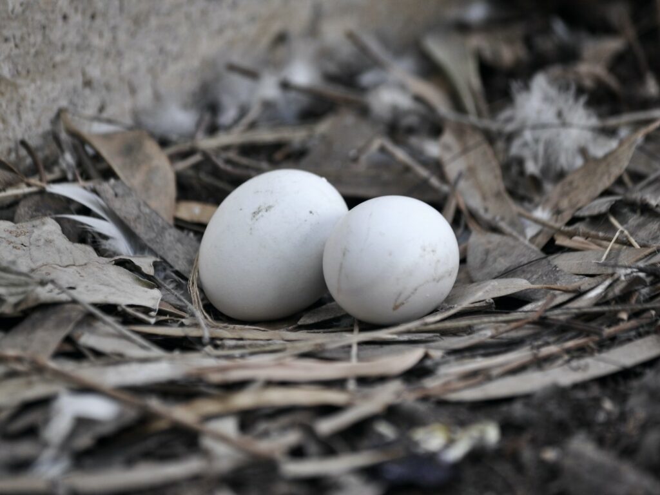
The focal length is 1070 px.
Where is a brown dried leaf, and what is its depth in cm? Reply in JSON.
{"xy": [135, 164], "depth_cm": 27.7}
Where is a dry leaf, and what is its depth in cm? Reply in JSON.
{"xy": [309, 368], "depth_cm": 20.6}
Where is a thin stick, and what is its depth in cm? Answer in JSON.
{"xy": [305, 88], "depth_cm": 32.6}
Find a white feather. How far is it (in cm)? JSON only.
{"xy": [557, 136], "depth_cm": 29.1}
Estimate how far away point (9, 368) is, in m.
0.201
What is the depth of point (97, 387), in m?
0.194
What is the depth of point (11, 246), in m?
0.234
